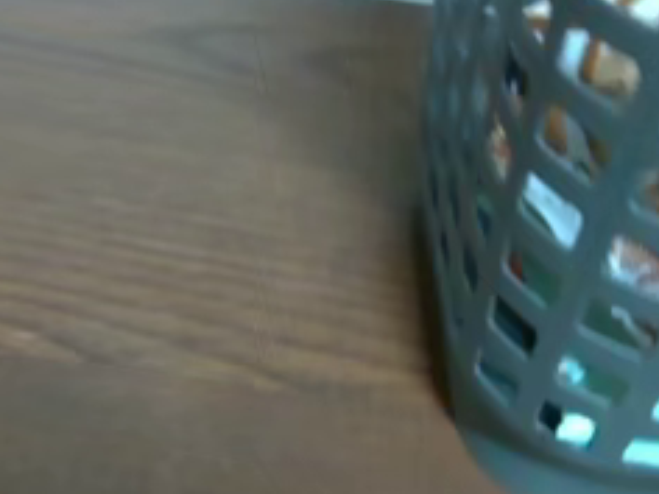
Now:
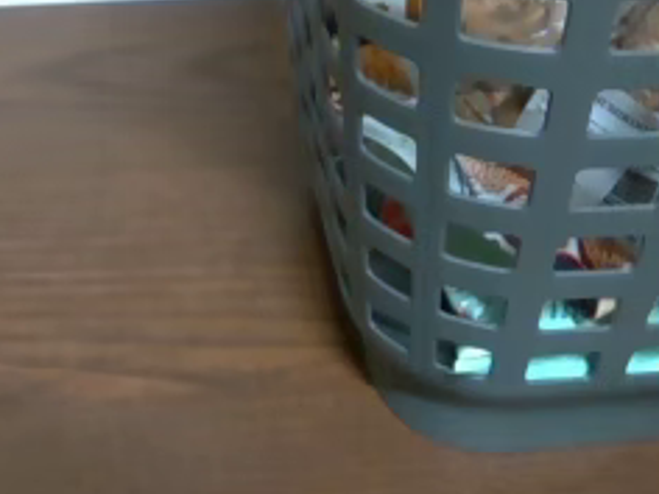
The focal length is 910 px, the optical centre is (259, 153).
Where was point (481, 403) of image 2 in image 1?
[565, 466]
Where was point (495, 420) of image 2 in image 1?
[573, 483]
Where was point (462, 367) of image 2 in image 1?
[563, 432]
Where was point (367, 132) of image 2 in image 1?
[527, 192]
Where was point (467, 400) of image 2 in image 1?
[552, 460]
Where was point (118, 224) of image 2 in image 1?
[223, 206]
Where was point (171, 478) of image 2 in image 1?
[251, 472]
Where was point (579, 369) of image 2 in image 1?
out of view
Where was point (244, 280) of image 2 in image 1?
[339, 289]
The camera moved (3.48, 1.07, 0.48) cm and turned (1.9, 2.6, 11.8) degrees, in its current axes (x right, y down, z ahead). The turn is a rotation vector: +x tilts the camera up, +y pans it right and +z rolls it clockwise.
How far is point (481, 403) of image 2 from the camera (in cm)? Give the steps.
Match in image 1: (565, 466)
Lens distortion: small
Without the rotation = (565, 466) rotated by (-1.9, -2.6, -11.8) degrees = (583, 430)
Parallax in x = 583 - 481 = 102 px
Pixels from centre = 583 - 259 = 324 px
Depth = (focal length * move right - pixels from centre * move ahead) / parallax = (910 * 3.48 - 324 * 0.48) / 102 = (3166.8 - 155.52) / 102 = 3011.28 / 102 = 29.5 cm
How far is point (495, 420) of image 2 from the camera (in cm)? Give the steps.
Match in image 1: (573, 483)
Lens distortion: small
Without the rotation = (573, 483) rotated by (-1.9, -2.6, -11.8) degrees = (594, 445)
Parallax in x = 594 - 495 = 99 px
Pixels from centre = 594 - 259 = 335 px
Depth = (focal length * move right - pixels from centre * move ahead) / parallax = (910 * 3.48 - 335 * 0.48) / 99 = (3166.8 - 160.8) / 99 = 3006 / 99 = 30.4 cm
